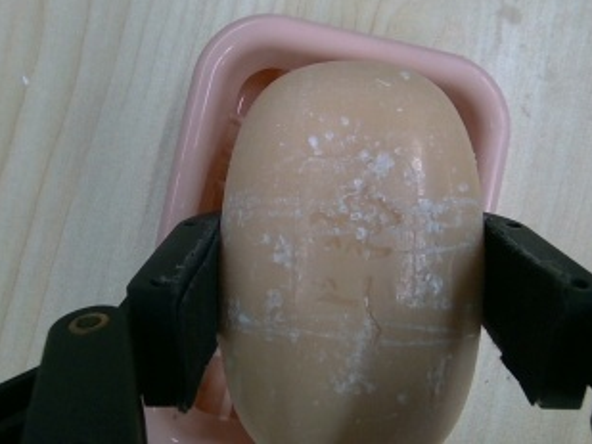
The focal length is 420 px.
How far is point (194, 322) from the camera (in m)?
0.073
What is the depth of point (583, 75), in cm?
14.1
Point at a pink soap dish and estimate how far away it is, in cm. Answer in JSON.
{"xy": [269, 44], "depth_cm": 11.1}
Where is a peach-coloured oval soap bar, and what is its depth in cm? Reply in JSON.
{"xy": [353, 209], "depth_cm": 7.5}
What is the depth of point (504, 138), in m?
0.109
